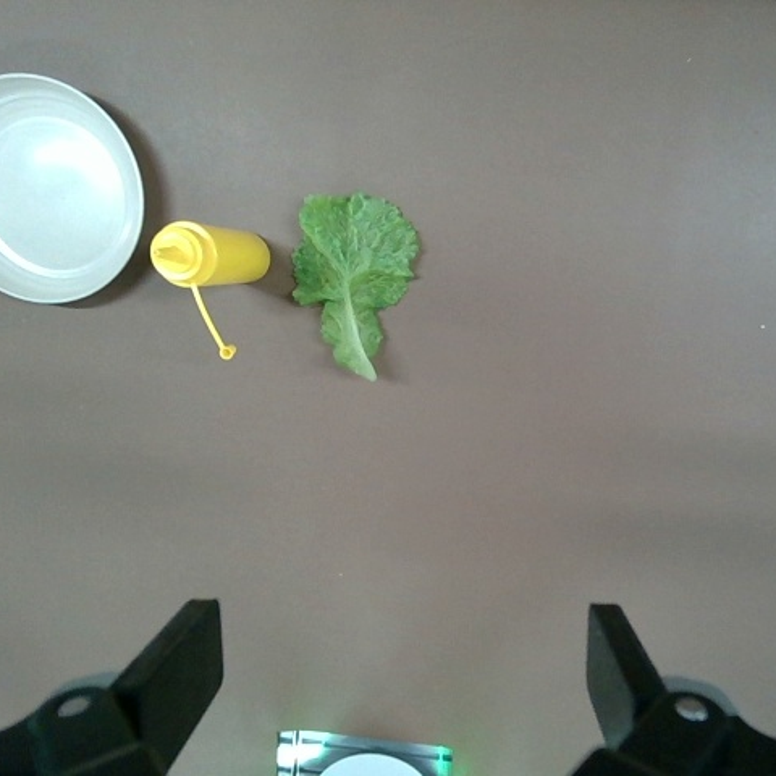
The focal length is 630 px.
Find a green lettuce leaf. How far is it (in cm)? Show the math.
Position in the image: (356, 251)
Edge pixels: (323, 335), (373, 198)
Size in the image = √((373 − 323)² + (335 − 198)²) = 146 px
True size ≈ 13.4 cm
Distance = focal length × true size ÷ size in the image = 630 × 13.4 ÷ 146 = 57.8 cm
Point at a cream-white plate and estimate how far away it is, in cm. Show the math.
Position in the image: (36, 181)
Edge pixels: (37, 76), (37, 301)
Size in the image = 301 − 76 = 225 px
True size ≈ 20.0 cm
Distance = focal length × true size ÷ size in the image = 630 × 20.0 ÷ 225 = 56.0 cm
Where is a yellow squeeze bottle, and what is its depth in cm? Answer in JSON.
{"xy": [194, 254], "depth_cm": 44.9}
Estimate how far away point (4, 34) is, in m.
0.562
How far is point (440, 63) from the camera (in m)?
0.555
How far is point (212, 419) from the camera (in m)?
0.629
